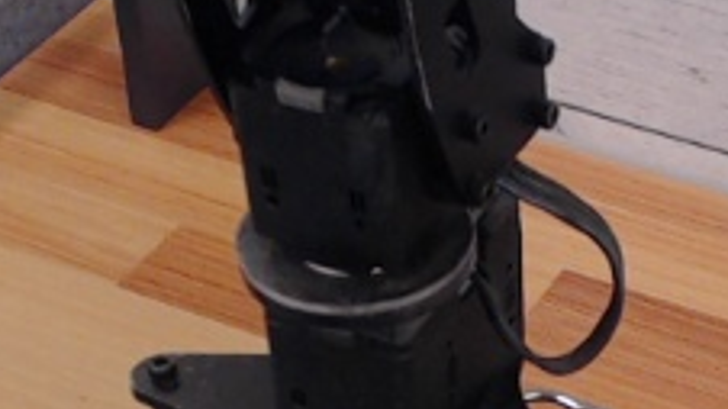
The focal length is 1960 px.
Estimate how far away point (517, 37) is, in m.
0.32
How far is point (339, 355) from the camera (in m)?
0.33
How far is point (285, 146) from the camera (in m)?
0.31
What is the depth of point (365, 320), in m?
0.32
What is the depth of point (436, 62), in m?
0.29
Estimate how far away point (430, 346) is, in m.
0.34
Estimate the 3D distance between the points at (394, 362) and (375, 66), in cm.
5.1
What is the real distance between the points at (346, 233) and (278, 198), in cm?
1.3
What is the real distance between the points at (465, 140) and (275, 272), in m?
0.04
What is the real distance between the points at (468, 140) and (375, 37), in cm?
2.2
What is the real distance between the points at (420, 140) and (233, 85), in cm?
3.0
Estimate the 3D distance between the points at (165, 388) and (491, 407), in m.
0.06
